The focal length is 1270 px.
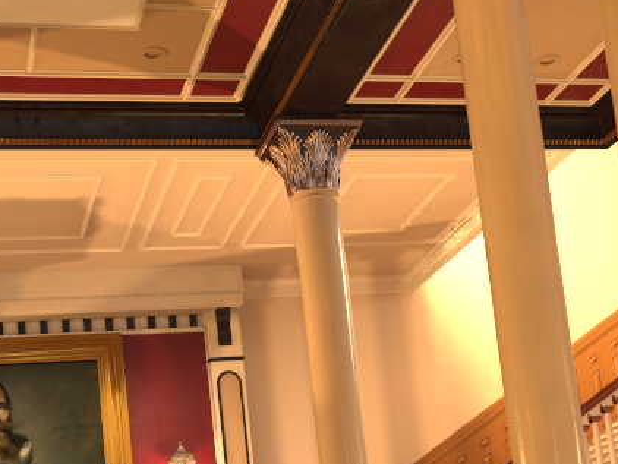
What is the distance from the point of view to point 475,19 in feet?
21.3

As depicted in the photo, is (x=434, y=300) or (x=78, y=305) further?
(x=434, y=300)

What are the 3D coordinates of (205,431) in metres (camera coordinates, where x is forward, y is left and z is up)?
(13.66, 1.10, -2.14)

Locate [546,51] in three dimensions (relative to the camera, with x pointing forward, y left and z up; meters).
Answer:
(9.67, -1.72, 1.29)

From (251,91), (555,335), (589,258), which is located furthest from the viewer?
(589,258)

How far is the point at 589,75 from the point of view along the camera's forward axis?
33.3 feet

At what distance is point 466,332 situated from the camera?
1513cm

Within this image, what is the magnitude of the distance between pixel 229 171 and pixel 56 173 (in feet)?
4.87

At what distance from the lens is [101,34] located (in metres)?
8.68

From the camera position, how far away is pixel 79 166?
10969mm

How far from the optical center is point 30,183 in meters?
11.2

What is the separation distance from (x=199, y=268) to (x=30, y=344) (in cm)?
195

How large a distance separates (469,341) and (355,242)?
231cm

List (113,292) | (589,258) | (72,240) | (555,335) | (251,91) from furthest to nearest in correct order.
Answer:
(589,258)
(113,292)
(72,240)
(251,91)
(555,335)

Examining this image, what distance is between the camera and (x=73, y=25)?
336 inches

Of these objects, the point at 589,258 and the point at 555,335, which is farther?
the point at 589,258

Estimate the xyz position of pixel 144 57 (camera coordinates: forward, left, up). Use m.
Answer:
(9.03, 1.13, 1.15)

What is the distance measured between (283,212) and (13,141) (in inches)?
146

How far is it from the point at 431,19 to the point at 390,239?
197 inches

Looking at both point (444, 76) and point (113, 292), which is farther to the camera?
point (113, 292)

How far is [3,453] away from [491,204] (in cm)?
824

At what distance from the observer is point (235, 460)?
13.5m

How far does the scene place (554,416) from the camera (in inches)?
229
